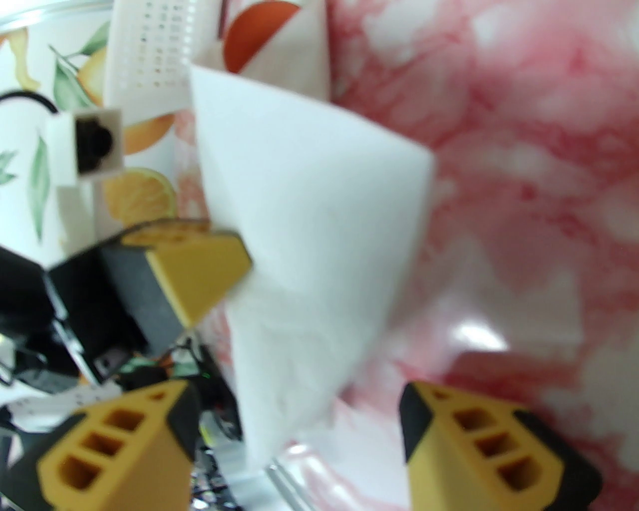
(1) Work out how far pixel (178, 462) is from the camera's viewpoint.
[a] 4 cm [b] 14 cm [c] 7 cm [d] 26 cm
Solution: [c]
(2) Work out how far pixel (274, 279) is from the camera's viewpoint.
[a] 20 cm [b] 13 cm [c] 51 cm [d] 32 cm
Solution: [b]
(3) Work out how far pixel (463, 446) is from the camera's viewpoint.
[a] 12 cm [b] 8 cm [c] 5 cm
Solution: [c]
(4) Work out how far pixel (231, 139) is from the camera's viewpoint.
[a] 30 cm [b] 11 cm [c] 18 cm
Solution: [b]
